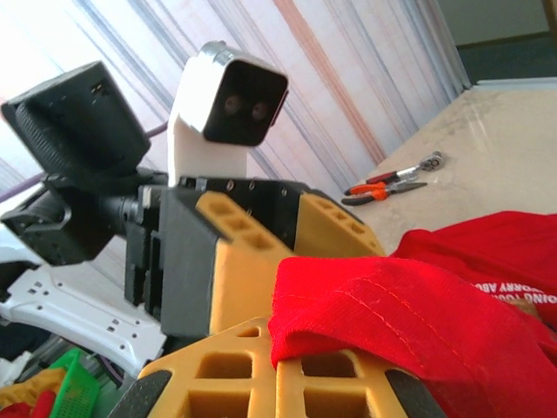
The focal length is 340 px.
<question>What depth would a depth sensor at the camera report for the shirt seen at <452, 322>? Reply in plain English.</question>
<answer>Roughly 72 mm from the viewpoint.</answer>
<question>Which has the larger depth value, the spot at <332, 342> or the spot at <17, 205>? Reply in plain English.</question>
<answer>Looks like the spot at <17, 205>.</answer>
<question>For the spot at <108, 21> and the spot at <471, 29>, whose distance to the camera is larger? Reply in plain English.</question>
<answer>Looks like the spot at <471, 29>.</answer>
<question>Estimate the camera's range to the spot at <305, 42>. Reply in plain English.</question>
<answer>Its depth is about 700 mm.</answer>
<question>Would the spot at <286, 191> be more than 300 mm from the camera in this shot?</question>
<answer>no</answer>
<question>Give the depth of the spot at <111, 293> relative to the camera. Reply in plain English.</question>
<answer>It's roughly 728 mm from the lens.</answer>
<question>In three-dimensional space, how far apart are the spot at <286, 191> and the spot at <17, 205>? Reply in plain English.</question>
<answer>Around 221 mm.</answer>
